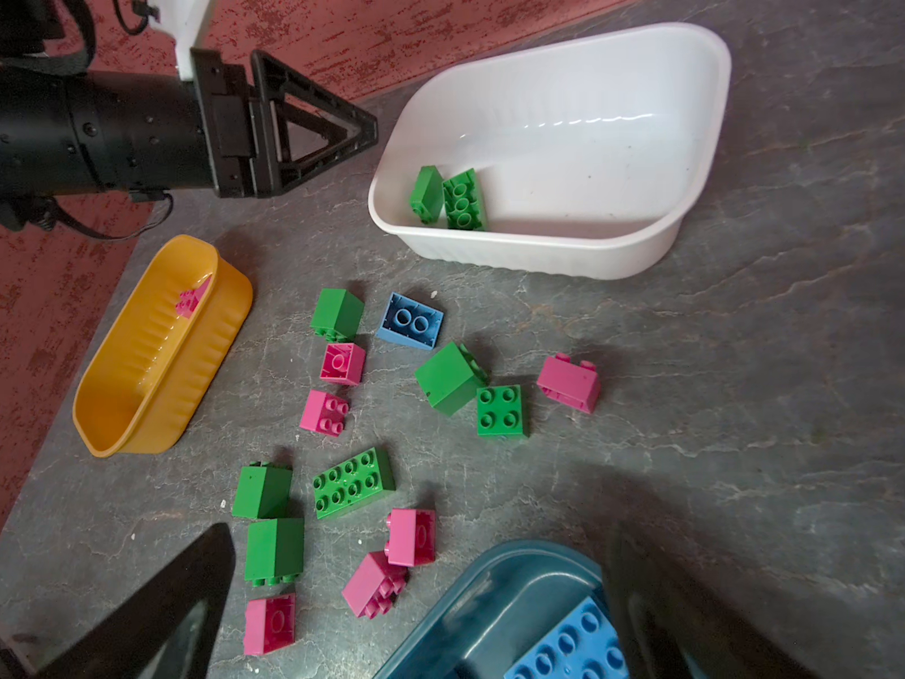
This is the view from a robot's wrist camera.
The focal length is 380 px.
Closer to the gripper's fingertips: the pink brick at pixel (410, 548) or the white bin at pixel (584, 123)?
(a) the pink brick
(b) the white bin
a
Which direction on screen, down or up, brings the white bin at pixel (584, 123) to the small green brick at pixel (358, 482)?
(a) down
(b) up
a
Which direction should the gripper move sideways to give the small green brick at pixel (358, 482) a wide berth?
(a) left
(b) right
b
